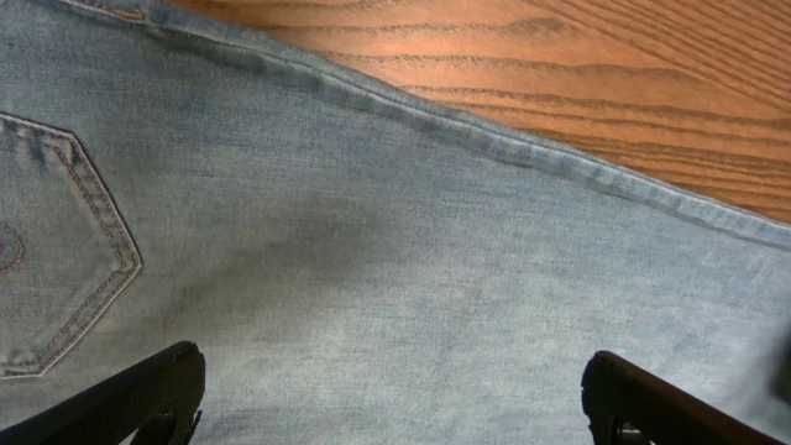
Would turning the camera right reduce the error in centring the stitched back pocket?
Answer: no
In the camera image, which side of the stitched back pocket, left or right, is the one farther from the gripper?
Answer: left
